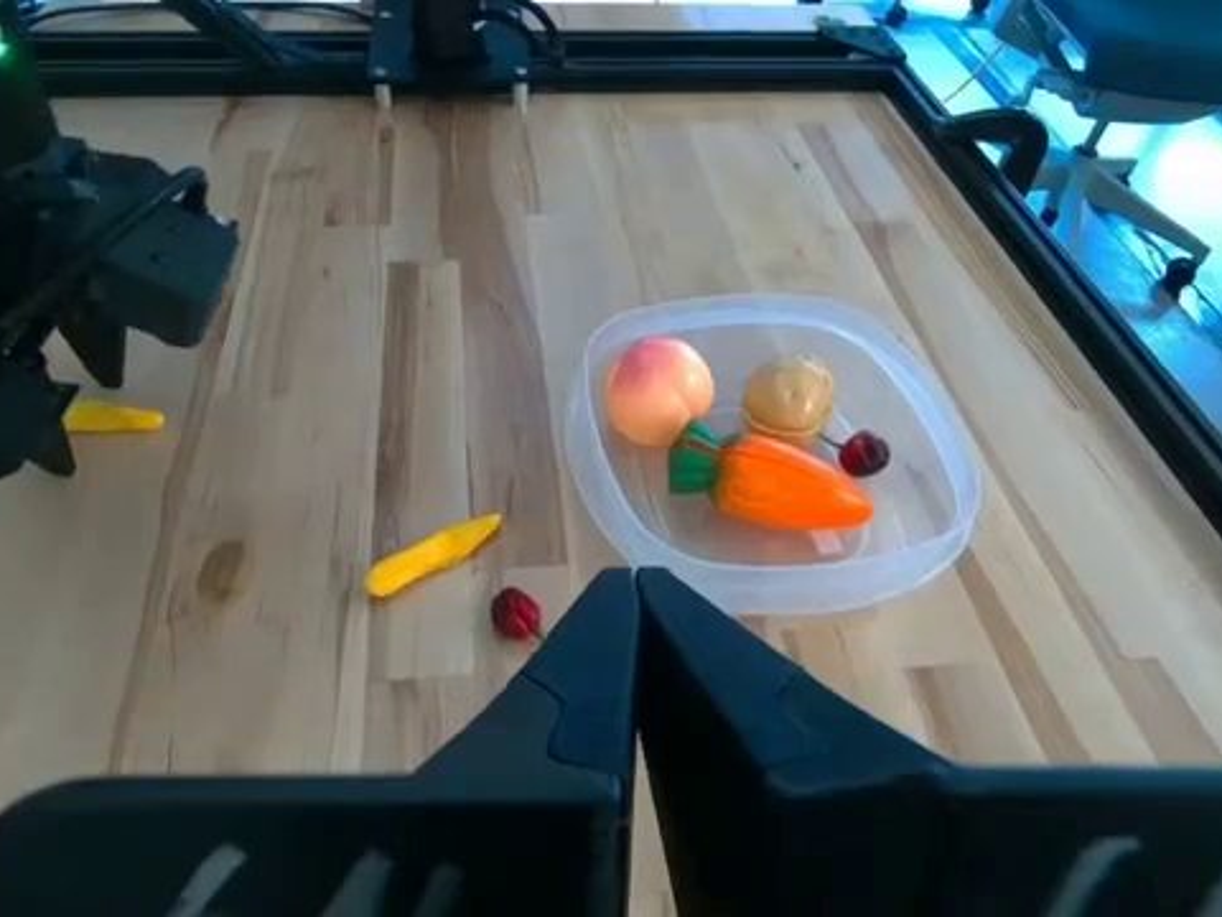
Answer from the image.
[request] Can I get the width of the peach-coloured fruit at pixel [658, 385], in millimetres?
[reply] I'd estimate 54 mm.
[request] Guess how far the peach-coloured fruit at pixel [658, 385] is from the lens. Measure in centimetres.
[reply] About 39.7 cm.
